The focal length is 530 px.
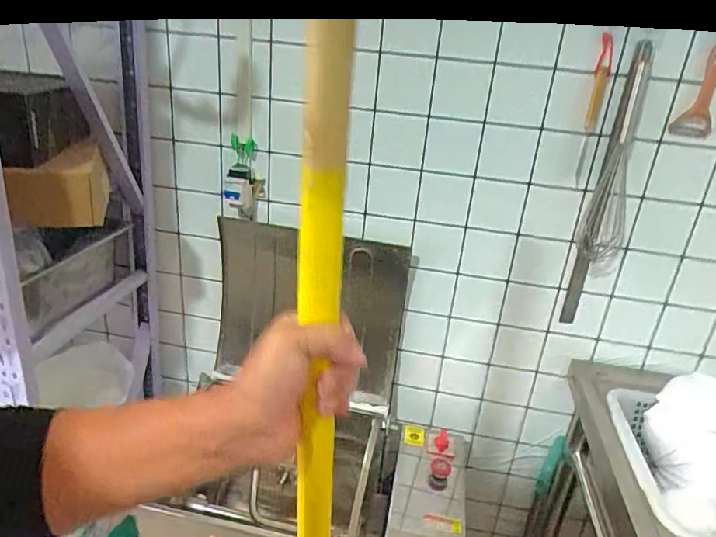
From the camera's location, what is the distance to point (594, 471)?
1.113 m

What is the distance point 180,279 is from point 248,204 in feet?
0.950

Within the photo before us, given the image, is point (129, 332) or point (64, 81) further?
point (129, 332)

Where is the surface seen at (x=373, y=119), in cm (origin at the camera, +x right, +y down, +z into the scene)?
(3.3, -31.3, 110.8)

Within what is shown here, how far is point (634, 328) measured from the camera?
1093mm

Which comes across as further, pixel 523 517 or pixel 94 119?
pixel 523 517

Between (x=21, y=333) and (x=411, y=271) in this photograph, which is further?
(x=411, y=271)

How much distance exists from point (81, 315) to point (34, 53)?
0.603m

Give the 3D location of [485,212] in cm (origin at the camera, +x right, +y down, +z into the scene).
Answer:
(27.4, -12.1, 113.5)

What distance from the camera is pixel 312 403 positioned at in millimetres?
382

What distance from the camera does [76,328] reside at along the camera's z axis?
4.112 feet

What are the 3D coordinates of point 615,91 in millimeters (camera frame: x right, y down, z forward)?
(445, -306, 915)

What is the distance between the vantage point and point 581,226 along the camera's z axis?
3.322 feet

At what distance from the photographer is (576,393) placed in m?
1.147

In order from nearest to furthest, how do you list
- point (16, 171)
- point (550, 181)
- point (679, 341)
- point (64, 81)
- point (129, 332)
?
point (16, 171) → point (64, 81) → point (550, 181) → point (679, 341) → point (129, 332)

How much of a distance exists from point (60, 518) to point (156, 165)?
0.872 meters

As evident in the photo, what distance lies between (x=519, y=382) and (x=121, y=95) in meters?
1.030

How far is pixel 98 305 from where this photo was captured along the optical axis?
1.233 m

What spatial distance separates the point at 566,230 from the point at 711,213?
26.4 centimetres

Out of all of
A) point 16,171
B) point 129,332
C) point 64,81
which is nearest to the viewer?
point 16,171

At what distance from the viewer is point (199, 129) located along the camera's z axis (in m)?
1.076

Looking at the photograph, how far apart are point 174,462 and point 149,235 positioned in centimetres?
89.2

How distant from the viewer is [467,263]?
107.3cm
